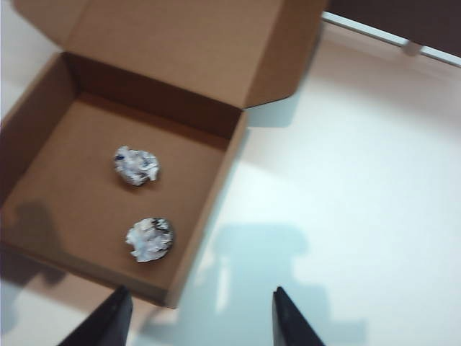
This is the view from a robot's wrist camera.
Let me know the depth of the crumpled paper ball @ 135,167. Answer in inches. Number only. 12.5
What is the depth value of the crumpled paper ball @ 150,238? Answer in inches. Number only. 11.6
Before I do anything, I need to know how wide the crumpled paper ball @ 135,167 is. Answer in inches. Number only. 1.7
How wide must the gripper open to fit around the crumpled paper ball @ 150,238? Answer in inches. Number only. 1.4
